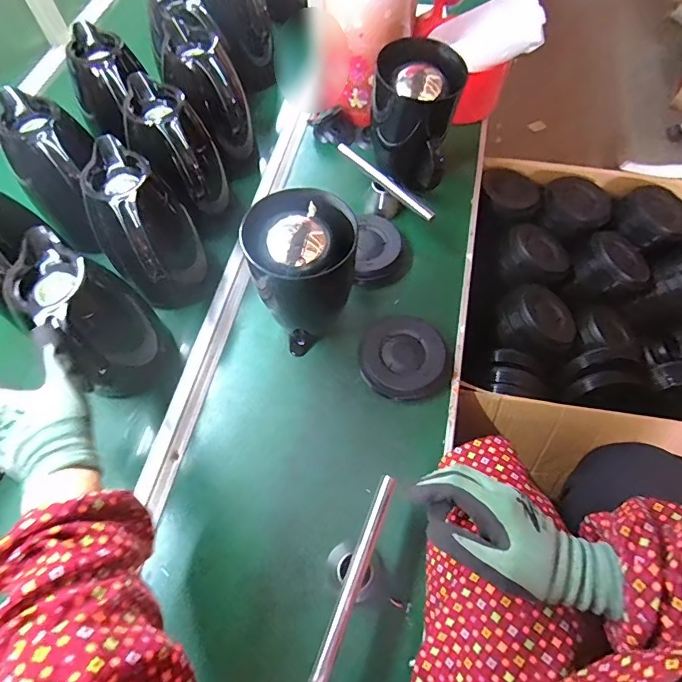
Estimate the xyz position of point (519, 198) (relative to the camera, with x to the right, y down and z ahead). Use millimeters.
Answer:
(319, -256, 785)

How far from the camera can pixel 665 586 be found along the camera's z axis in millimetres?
319

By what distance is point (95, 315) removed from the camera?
48.3 cm

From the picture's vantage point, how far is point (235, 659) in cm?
46.4

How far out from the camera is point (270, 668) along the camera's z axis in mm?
462

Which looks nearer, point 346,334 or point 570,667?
point 570,667

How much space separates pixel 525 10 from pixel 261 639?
1047mm

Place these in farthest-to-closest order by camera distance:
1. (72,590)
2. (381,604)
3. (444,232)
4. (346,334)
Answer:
(444,232)
(346,334)
(381,604)
(72,590)

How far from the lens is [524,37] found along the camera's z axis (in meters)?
0.779

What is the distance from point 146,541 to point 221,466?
0.581 feet

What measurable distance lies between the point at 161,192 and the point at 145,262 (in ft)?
0.329

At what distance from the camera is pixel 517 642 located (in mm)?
379

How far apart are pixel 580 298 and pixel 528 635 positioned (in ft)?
1.881

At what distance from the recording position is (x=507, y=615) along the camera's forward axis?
15.31 inches

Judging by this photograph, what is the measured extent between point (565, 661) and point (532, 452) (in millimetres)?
318

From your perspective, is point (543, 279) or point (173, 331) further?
point (543, 279)

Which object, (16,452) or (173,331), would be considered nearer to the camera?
(16,452)

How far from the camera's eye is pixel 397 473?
1.782 ft

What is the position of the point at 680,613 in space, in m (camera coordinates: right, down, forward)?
(0.240, 0.193, 0.310)

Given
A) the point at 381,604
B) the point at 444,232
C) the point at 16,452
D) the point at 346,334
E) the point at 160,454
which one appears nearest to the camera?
the point at 16,452

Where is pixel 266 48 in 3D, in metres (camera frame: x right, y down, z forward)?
(-0.143, -0.563, 0.843)

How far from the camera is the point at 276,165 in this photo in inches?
32.04

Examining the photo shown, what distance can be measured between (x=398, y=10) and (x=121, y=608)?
824 mm
